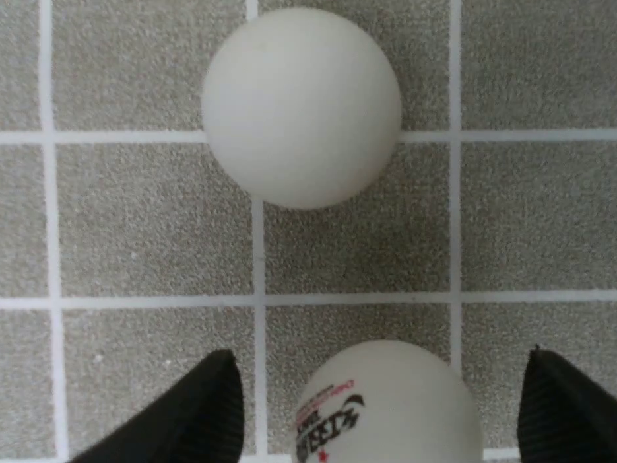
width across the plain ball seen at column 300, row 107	0.04 m.
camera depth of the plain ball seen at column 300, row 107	0.11 m.
